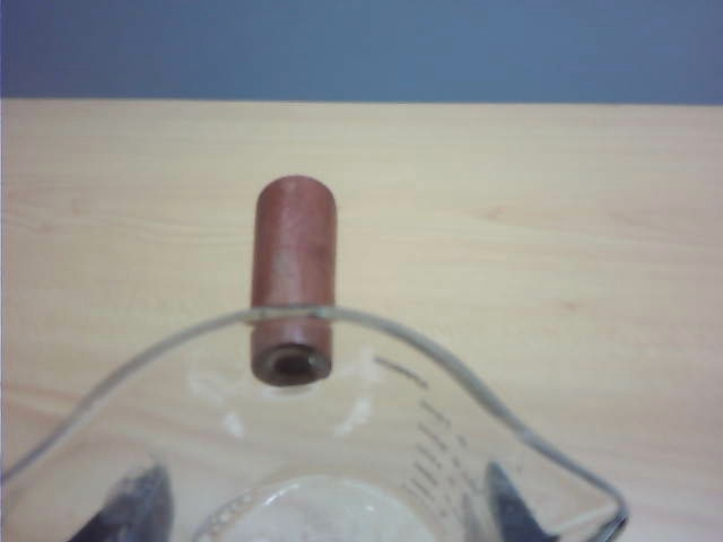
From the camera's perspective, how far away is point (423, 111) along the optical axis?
0.445m

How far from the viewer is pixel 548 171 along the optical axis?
1.116 ft

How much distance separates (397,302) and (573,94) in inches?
12.09

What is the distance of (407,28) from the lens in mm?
432

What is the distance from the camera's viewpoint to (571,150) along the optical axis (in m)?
0.367

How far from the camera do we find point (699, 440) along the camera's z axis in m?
0.170

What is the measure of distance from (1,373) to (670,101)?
0.491 metres

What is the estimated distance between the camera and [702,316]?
0.219 meters

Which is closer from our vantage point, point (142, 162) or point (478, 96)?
point (142, 162)

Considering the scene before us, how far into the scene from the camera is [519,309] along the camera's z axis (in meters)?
0.226

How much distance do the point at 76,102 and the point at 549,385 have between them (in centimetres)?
51.4

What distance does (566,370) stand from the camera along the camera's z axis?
7.74 inches

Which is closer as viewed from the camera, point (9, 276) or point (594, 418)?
point (594, 418)

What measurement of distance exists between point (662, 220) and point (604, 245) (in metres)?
0.046

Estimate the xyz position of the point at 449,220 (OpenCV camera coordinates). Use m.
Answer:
(0.046, -0.028, 0.293)

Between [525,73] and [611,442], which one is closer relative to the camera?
[611,442]

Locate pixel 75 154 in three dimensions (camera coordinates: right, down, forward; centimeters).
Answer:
(-22.2, -8.7, 39.1)

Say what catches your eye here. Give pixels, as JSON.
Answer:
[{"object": "measuring cup", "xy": [340, 453]}]
